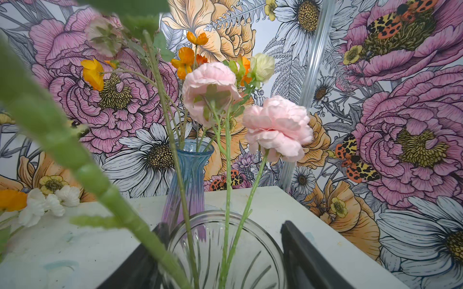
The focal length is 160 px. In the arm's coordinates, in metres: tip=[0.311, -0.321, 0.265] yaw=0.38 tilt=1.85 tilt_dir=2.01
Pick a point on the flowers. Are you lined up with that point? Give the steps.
Flowers: at (275, 128)
Going straight down, the gripper lands: below the image
Offset right in the image ≈ 0.044 m
Offset up in the image ≈ 0.086 m
Image right, in the arm's axes = (cos(yaw), sin(yaw)) = (cos(0.38), sin(0.38)) = (0.929, 0.371)
Image up, in the arm's axes = (-sin(yaw), cos(yaw)) = (-0.371, 0.929)
Move = offset right · image right + offset up · image up = 0.044 · (0.929, 0.371) + 0.086 · (-0.371, 0.929) = (0.009, 0.096) m
Target = tip + move = (0.311, -0.321) + (0.009, 0.096) = (0.320, -0.225) m
Distance to move = √(0.009² + 0.096²) = 0.096 m
Lined up (within 0.02 m)? 0.096 ≥ 0.02, so no
